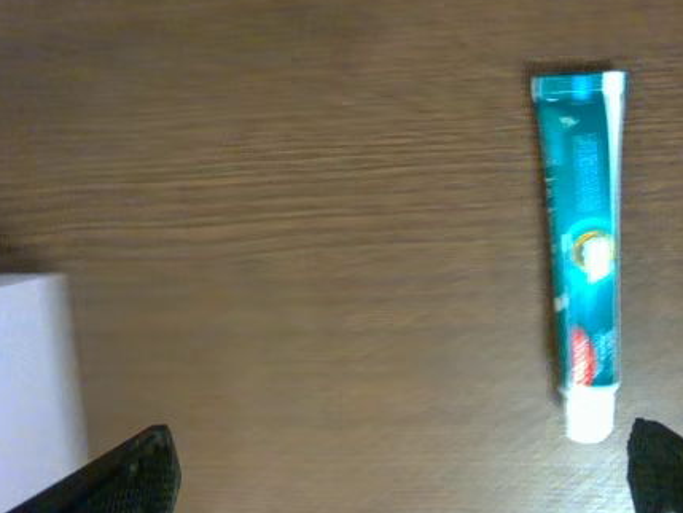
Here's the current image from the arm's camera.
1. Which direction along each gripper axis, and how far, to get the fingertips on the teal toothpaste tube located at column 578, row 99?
0.073 m to the right, 0.046 m up, 0.139 m forward
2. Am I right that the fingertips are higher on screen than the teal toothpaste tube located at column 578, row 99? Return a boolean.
false
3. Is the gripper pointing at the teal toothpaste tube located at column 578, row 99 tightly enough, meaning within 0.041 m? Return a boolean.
false
